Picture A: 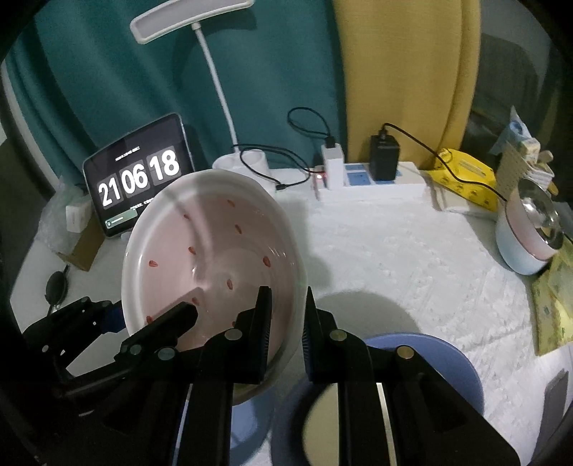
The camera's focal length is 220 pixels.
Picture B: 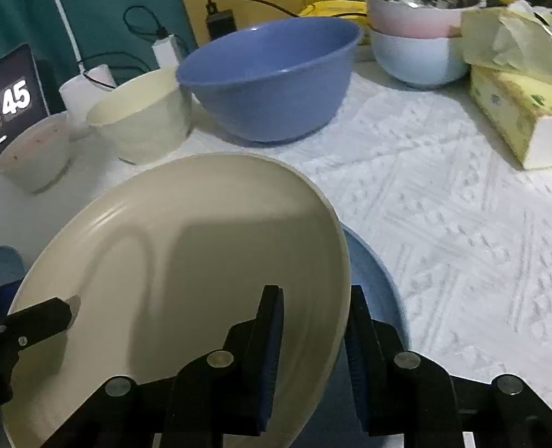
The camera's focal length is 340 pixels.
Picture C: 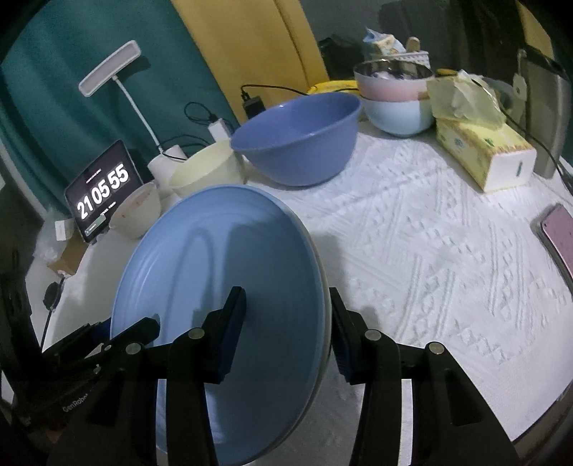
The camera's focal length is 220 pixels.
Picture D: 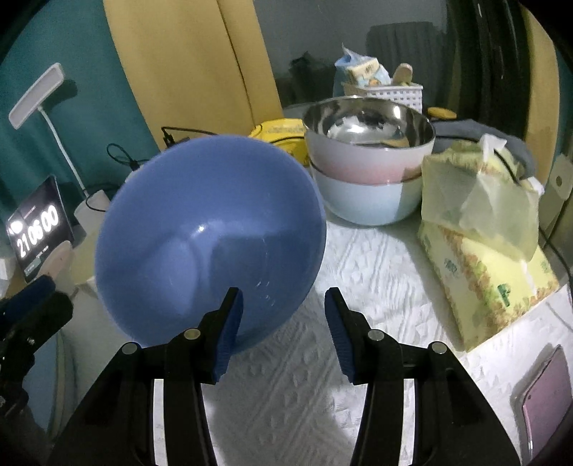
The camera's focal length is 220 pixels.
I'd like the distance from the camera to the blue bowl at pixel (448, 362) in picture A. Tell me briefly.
12 cm.
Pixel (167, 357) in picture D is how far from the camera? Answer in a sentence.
I'd say 6 cm.
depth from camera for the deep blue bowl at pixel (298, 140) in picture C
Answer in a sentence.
The deep blue bowl at pixel (298, 140) in picture C sits about 18 cm away.
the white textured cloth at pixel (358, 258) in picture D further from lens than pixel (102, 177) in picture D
Nope.
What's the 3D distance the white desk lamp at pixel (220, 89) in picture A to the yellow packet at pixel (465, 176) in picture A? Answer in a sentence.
It comes to 39 cm.
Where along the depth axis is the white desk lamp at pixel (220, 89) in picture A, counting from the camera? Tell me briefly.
Around 25 cm.
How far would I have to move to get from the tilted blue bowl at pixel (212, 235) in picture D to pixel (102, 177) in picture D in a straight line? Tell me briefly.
About 34 cm, straight-line.
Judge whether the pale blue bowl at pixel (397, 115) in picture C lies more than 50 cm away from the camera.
Nope.
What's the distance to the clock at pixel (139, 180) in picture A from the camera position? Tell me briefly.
Roughly 34 cm.
